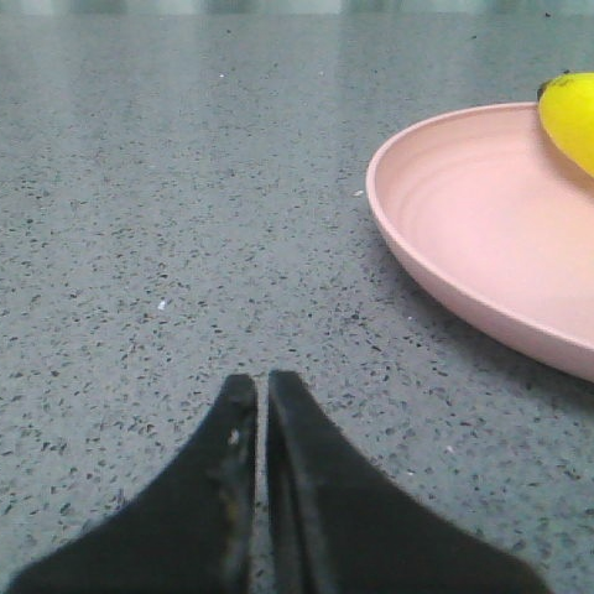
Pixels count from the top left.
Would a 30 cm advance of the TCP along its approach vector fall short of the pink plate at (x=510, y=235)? No
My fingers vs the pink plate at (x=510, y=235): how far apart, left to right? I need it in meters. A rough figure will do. 0.11 right
